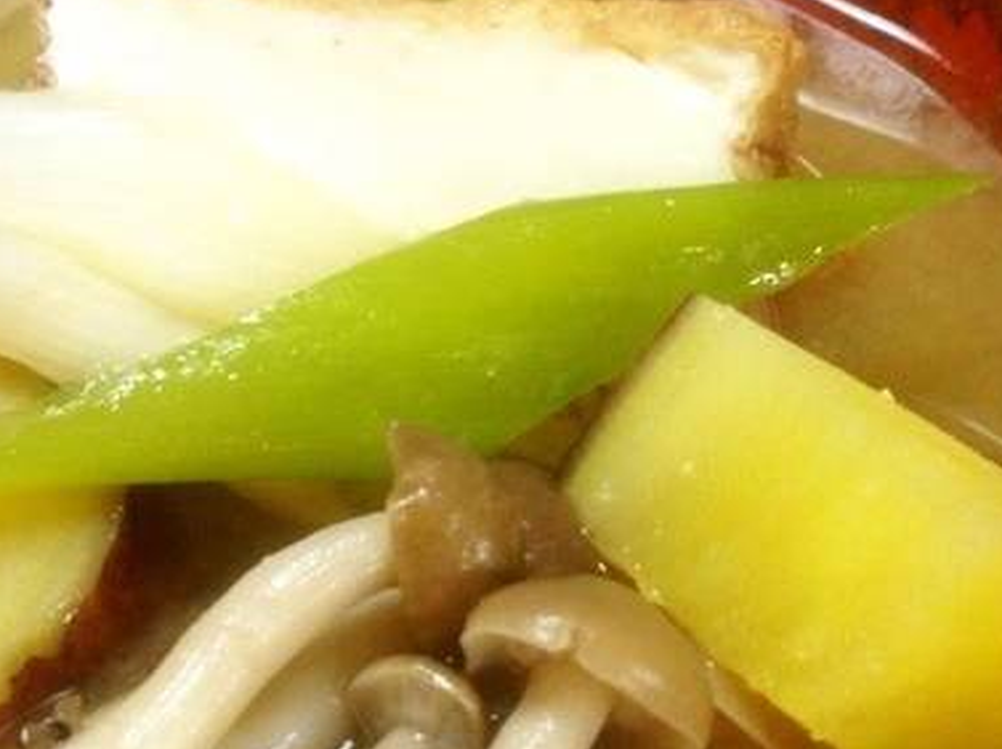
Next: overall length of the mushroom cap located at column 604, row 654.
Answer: 1.4cm.
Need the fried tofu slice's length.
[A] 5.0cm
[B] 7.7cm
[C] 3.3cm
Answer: [A]
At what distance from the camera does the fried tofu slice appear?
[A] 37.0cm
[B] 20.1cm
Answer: [B]
